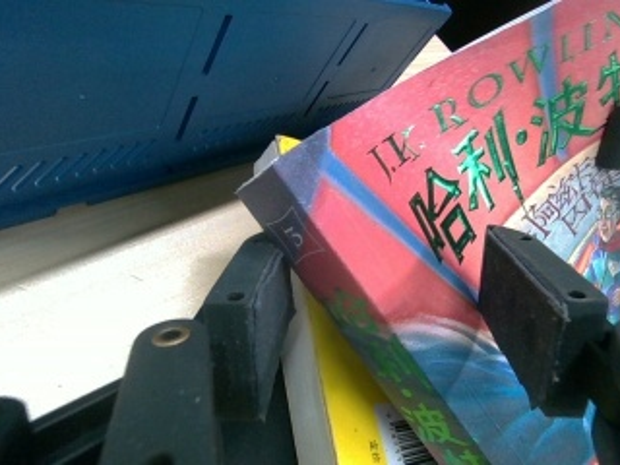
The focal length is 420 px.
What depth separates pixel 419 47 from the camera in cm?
26.2

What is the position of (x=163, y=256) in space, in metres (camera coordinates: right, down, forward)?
(-0.058, 0.010, 0.173)

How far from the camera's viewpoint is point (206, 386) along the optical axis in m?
0.058

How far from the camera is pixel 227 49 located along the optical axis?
151 millimetres

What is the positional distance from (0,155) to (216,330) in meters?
0.098

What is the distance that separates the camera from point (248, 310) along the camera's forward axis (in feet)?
0.250

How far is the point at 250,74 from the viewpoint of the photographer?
0.567 feet

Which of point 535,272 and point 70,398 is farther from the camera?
point 70,398

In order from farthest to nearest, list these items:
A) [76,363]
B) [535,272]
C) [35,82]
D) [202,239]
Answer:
[202,239], [76,363], [35,82], [535,272]

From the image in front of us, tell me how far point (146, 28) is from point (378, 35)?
0.424ft

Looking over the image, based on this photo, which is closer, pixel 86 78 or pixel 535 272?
pixel 535 272

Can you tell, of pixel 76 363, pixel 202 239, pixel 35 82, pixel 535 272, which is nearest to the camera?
pixel 535 272

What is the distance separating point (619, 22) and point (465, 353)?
0.128 m

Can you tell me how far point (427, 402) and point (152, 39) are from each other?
0.124m

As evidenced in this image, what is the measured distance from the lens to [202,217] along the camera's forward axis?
7.60 inches

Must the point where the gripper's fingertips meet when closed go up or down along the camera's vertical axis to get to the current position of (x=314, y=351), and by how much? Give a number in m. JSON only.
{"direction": "down", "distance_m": 0.022}

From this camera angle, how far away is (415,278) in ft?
0.314

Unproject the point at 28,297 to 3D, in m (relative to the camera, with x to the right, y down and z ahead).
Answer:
(-0.090, 0.021, 0.143)

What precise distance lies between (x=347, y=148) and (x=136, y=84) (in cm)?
8.4

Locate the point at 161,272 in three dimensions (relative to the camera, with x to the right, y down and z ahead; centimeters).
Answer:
(-5.7, 1.6, 16.9)

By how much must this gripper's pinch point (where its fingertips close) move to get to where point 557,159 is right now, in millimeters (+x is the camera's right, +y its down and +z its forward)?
(68, -33, 29)

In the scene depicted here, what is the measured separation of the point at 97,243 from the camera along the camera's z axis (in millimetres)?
163

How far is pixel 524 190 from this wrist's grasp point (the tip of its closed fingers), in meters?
0.061

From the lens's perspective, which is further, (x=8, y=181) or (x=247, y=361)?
(x=8, y=181)

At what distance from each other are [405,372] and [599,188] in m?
0.119

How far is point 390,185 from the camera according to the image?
95 millimetres

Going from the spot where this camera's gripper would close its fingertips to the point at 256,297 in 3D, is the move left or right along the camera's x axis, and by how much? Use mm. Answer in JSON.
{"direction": "left", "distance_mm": 30}
